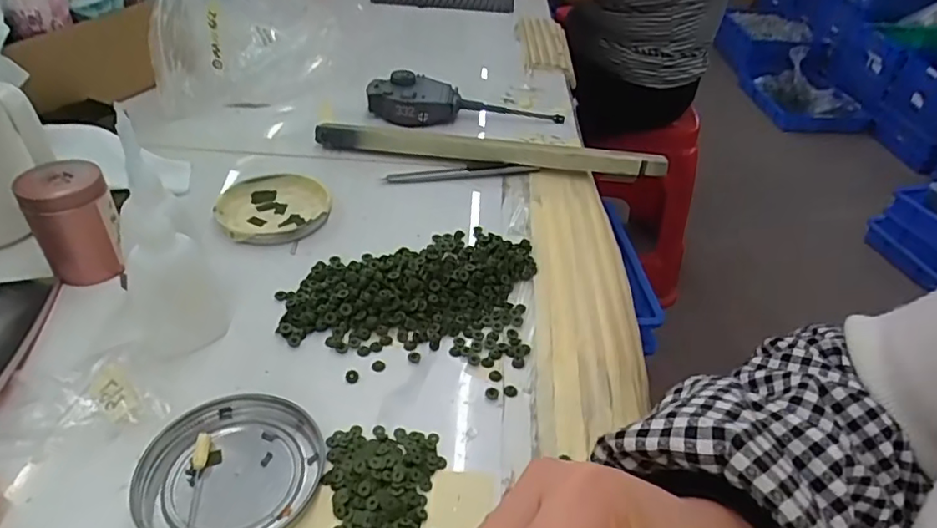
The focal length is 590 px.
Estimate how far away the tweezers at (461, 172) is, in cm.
49.1
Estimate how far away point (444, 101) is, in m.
0.560
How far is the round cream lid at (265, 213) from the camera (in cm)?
43.5
